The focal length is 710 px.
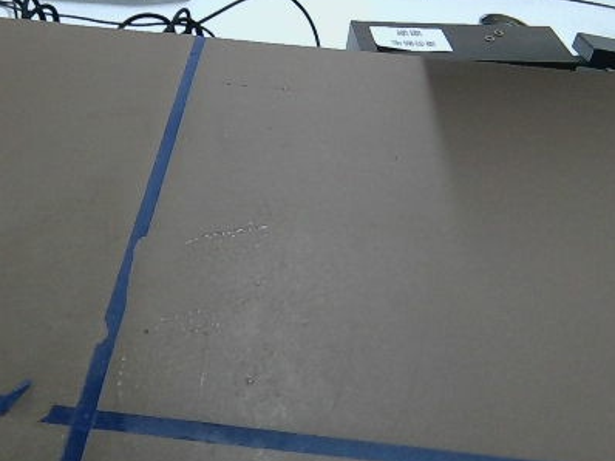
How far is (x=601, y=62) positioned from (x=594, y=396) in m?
0.487

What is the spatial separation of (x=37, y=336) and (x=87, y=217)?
9.9 centimetres

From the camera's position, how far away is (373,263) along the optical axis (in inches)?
18.44

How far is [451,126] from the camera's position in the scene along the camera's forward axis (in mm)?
592

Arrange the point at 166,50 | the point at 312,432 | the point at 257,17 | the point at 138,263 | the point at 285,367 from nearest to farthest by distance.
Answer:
the point at 312,432 → the point at 285,367 → the point at 138,263 → the point at 166,50 → the point at 257,17

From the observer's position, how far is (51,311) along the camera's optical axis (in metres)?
0.407

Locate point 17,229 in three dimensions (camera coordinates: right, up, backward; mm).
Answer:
(-188, 0, -449)

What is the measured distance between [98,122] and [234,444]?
11.29 inches

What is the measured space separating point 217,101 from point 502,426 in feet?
1.079

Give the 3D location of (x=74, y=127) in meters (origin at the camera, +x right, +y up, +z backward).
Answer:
(-0.179, 0.079, -0.533)

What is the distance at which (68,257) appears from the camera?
43.9 cm

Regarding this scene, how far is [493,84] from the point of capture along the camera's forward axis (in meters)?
0.646

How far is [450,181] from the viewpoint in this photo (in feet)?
1.766

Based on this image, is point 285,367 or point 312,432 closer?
point 312,432

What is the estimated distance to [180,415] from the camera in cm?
37.3

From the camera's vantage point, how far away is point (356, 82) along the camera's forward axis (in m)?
0.623

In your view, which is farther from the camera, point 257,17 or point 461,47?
point 257,17

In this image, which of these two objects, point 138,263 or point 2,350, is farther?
point 138,263

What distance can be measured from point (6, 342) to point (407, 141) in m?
0.331

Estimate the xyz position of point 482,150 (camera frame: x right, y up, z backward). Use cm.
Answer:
(13.6, 6.3, -57.2)

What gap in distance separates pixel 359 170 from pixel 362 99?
95 mm

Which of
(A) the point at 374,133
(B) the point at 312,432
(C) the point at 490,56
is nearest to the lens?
(B) the point at 312,432

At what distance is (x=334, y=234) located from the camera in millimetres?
484
